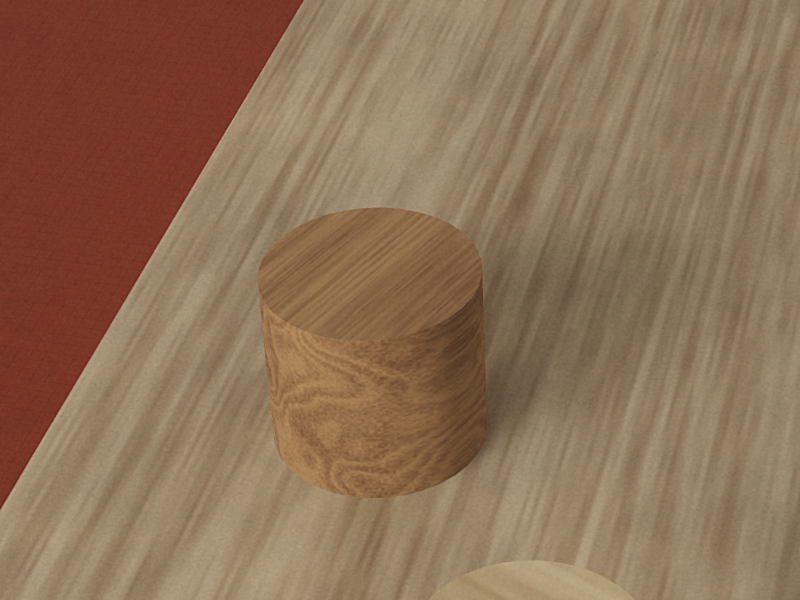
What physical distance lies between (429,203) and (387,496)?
118 millimetres

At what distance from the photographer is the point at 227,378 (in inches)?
22.53

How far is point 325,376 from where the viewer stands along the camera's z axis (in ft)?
1.693

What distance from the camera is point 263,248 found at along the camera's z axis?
61.5cm

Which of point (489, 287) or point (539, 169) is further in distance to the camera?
point (539, 169)

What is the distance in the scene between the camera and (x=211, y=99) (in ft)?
6.785

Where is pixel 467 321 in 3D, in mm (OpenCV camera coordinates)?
(15, 5, 520)

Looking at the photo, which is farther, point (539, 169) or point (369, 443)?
point (539, 169)

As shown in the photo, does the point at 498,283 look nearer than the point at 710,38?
Yes

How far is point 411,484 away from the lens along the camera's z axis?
1.751 ft

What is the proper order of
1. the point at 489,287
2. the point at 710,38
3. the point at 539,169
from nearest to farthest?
1. the point at 489,287
2. the point at 539,169
3. the point at 710,38

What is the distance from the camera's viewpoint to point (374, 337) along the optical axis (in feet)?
1.667

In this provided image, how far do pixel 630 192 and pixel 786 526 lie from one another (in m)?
0.135

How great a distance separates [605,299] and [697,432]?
0.183ft

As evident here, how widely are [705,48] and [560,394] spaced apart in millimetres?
165

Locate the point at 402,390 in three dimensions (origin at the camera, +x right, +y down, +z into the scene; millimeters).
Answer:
(1, 20, 517)

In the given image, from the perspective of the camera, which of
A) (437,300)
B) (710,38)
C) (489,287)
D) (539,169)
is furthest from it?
(710,38)

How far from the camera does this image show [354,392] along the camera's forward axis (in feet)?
1.695

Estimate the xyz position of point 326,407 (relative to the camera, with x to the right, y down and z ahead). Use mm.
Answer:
(-16, 24, 522)

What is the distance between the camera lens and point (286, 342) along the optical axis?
0.518 metres

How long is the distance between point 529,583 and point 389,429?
142 millimetres

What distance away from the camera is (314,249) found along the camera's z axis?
53.5 cm

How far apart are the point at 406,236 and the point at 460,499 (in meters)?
0.061
